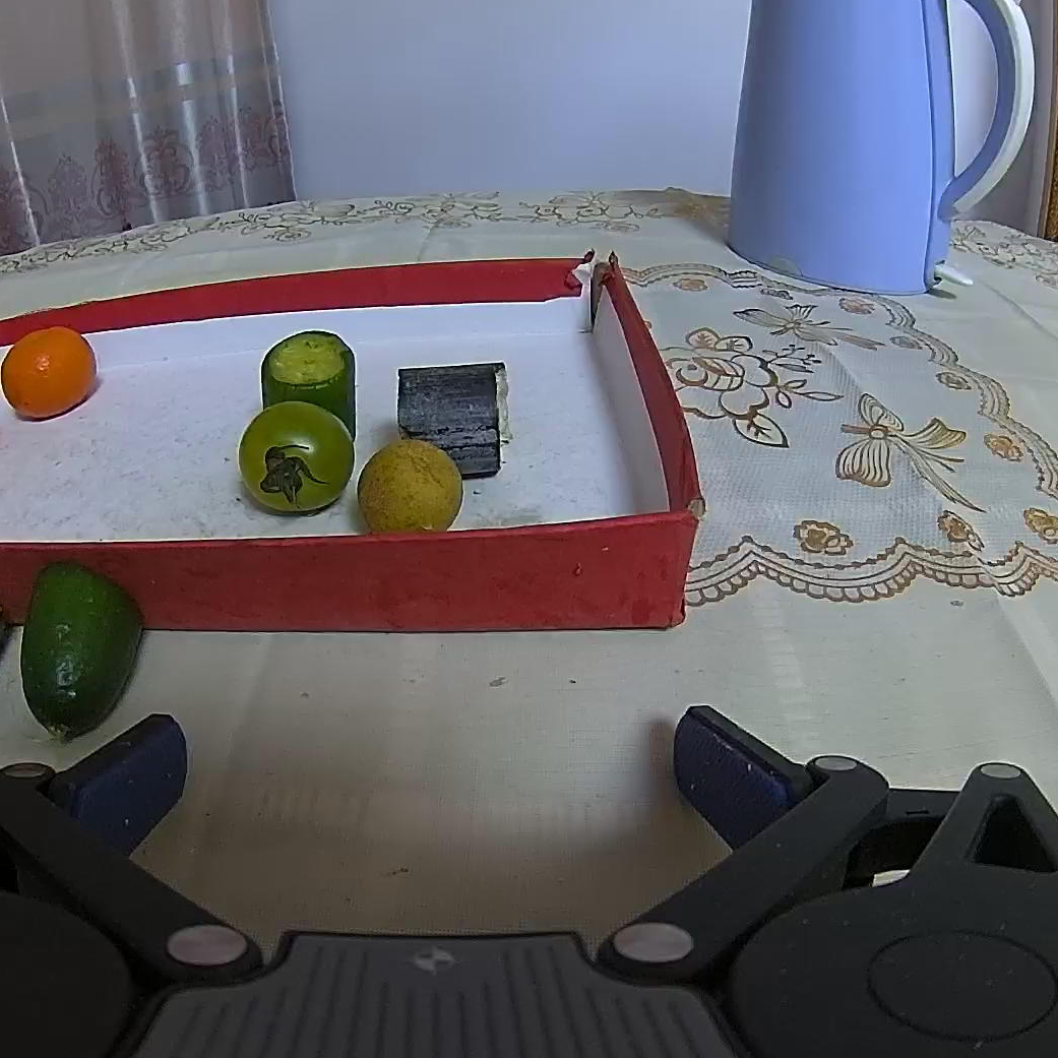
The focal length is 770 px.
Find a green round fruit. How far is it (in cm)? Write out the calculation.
Position in the image: (294, 447)
Endpoints: (239, 456), (353, 456)
Size in the image = 353 − 239 = 114 px
Real size ≈ 3.4 cm
Distance from the camera = focal length × real size / size in the image = 770 × 3.4 / 114 = 23.0 cm
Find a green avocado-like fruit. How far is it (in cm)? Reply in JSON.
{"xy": [84, 626], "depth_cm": 16.4}
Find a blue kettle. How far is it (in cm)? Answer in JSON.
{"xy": [847, 195], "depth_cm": 36.7}
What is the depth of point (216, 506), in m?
0.24
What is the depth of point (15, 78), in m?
0.79
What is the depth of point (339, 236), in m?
0.51
